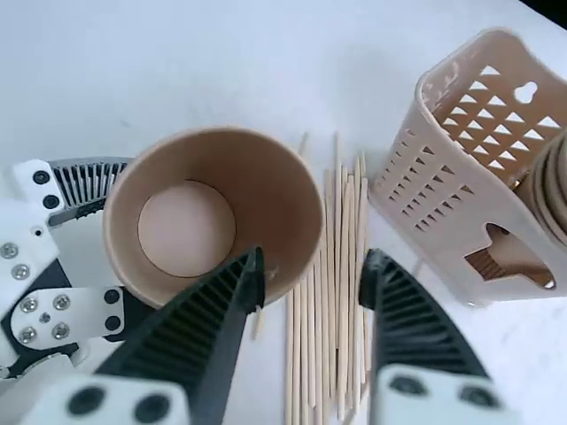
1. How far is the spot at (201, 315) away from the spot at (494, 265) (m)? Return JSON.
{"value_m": 0.236}
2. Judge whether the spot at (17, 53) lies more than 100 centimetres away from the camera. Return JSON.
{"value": false}
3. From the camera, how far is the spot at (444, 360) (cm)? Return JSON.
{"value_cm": 8.7}
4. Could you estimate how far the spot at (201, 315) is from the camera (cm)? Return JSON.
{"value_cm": 10.3}
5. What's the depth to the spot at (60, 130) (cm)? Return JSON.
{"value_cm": 39.9}
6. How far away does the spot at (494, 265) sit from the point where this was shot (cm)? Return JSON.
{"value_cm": 27.1}
